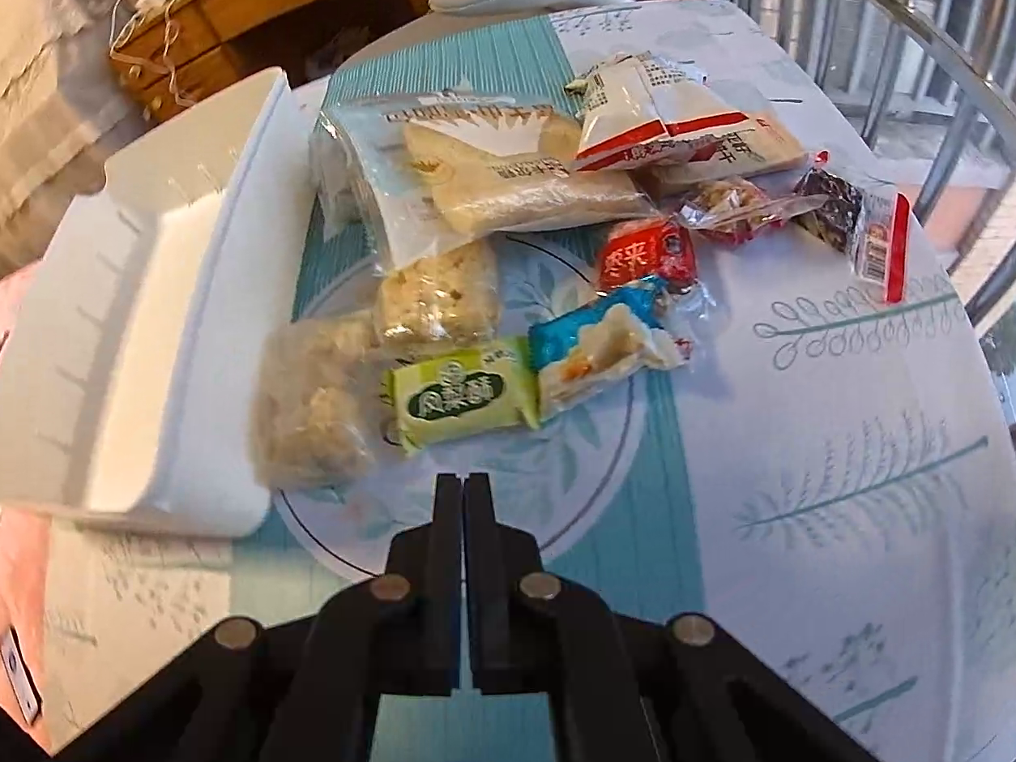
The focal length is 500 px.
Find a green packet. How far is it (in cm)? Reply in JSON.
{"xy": [461, 400], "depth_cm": 21.9}
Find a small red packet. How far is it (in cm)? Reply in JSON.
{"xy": [647, 258], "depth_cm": 21.0}
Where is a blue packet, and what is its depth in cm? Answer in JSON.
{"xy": [607, 344], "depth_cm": 19.3}
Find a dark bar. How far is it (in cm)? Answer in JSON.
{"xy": [854, 214], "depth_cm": 20.4}
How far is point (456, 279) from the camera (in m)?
0.237
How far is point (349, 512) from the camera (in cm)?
22.9
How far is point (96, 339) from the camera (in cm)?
35.7
